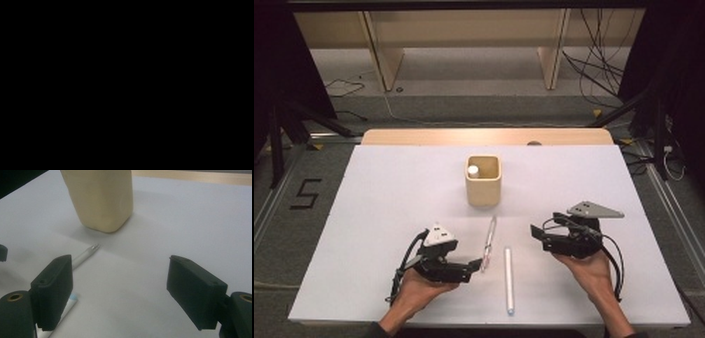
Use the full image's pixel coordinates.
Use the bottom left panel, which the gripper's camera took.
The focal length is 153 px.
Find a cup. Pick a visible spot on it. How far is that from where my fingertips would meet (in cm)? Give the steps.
Where the fingertips would meet: pixel (118, 262), depth ≈ 11.2 cm
Cup: pixel (101, 198), depth ≈ 21.0 cm
Forward = object depth - fingertip depth = 21.0 - 11.2 = 9.8 cm
Right of the fingertips ≈ -1.6 cm
Down from the fingertips ≈ -8.3 cm
Distance = √(forward² + right² + down²) = √(9.8² + (-1.6)² + (-8.3)²) = 12.9 cm
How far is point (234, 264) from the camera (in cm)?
18.4
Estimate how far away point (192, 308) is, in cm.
7.7
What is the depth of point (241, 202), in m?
0.255
